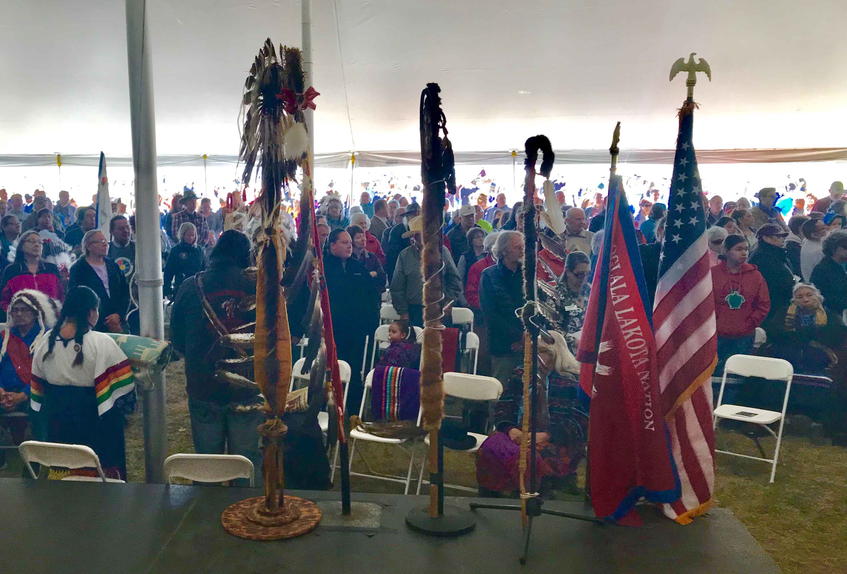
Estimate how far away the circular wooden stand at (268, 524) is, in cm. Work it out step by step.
Edges: (221, 519), (321, 516)
True size ≈ 39.6 cm
Apparent size = √((321 - 221)² + (519 - 516)²) = 100 px
Focal length ≈ 610 px
Distance = focal length × true size / apparent size = 610 × 39.6 / 100 = 241.6 cm
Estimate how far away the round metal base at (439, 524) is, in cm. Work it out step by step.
Edges: (405, 521), (476, 521)
True size ≈ 27.9 cm
Apparent size = 476 - 405 = 71 px
Distance = focal length × true size / apparent size = 610 × 27.9 / 71 = 239.7 cm
